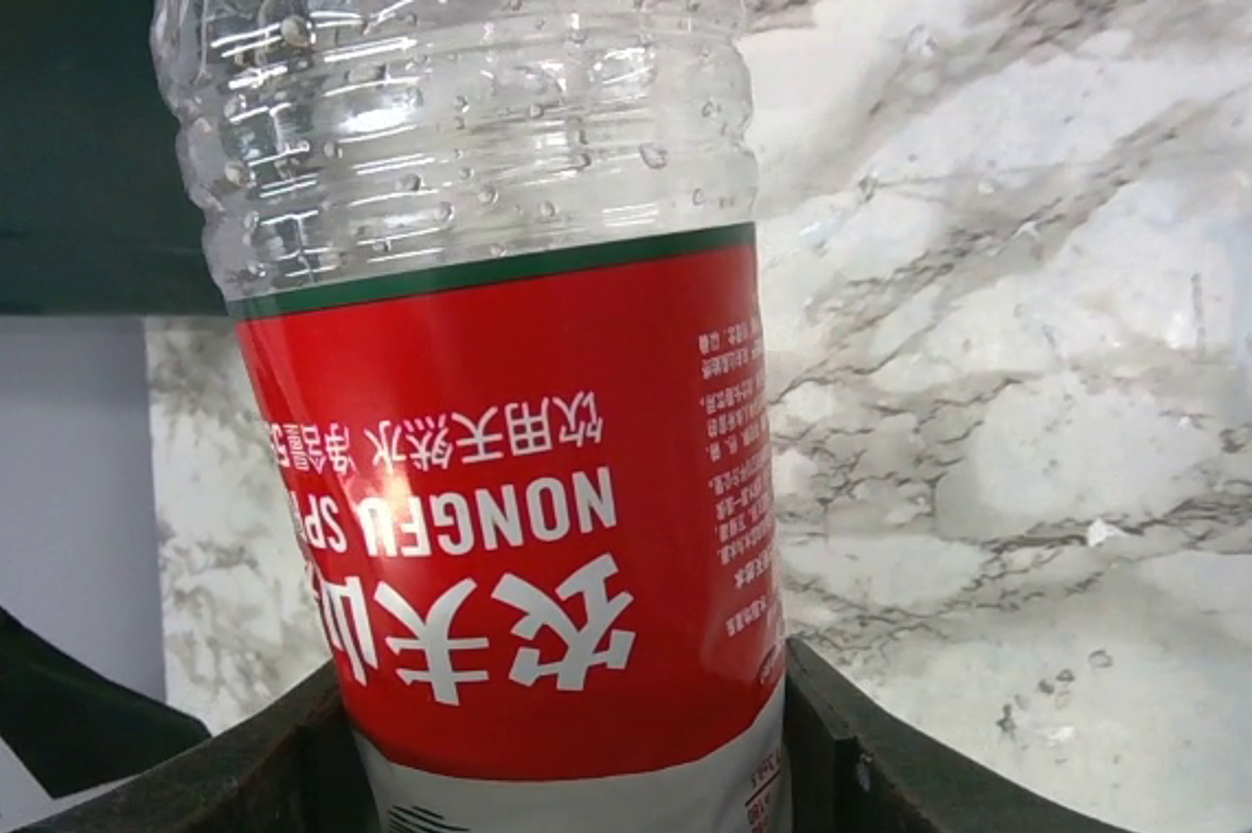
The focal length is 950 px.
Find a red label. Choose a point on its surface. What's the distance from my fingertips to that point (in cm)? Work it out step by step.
Where the fingertips would meet: pixel (583, 650), depth ≈ 14.9 cm
Red label: pixel (520, 428), depth ≈ 8.7 cm
Forward = object depth - fingertip depth = 8.7 - 14.9 = -6.2 cm
Right of the fingertips ≈ -0.3 cm
Down from the fingertips ≈ -2.8 cm
Total distance = √(forward² + right² + down²) = √((-6.2)² + (-0.3)² + (-2.8)²) = 6.8 cm
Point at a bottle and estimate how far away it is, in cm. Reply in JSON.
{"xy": [468, 165], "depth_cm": 8.3}
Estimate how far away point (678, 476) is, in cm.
9.4
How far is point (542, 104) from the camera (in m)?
0.08
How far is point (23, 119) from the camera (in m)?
0.44
